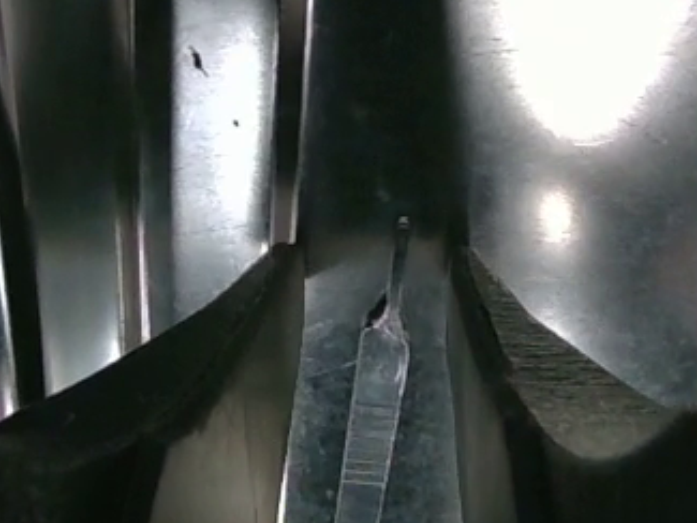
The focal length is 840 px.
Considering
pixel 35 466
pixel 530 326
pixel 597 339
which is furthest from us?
pixel 597 339

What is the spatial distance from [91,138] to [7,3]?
0.036 m

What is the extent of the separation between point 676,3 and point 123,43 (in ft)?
0.288

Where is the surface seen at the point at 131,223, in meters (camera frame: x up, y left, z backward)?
(0.007, 0.038, -0.151)

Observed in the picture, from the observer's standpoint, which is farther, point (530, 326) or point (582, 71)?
point (582, 71)

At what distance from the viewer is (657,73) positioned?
0.427 ft

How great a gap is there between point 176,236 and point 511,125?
2.48 inches

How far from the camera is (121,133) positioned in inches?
5.45

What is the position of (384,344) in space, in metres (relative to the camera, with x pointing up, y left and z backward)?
(-0.015, -0.007, -0.163)

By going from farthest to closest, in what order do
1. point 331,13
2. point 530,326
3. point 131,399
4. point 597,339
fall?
point 597,339
point 331,13
point 530,326
point 131,399

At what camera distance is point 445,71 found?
5.15 inches

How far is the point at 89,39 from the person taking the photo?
0.392ft

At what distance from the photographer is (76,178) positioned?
12.3 centimetres

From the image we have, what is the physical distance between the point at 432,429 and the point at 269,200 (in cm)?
6.2

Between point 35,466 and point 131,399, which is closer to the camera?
point 35,466

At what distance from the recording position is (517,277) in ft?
0.501

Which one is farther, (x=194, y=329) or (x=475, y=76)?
(x=475, y=76)

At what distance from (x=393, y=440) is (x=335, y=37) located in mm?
87

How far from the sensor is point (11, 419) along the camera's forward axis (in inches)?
3.16

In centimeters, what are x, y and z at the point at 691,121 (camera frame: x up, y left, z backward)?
(2.3, -5.8, -13.5)

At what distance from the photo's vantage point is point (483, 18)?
126 mm

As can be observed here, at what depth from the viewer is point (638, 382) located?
0.166 m

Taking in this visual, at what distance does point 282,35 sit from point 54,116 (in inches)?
1.49
